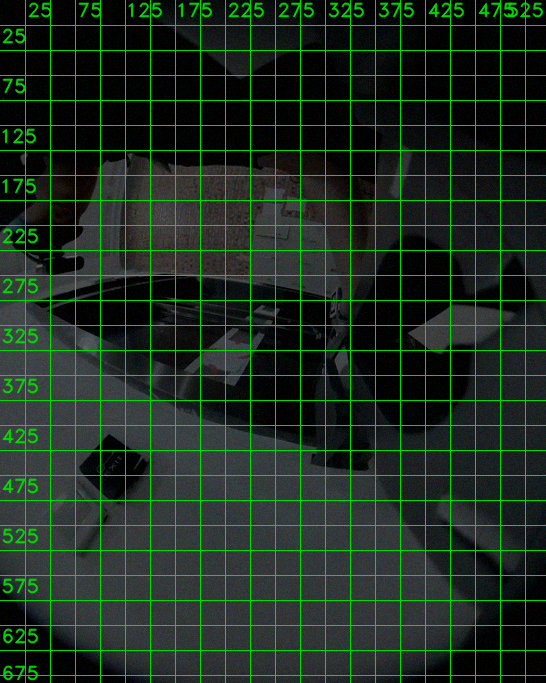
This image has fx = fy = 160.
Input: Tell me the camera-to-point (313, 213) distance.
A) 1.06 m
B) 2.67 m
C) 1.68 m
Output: C
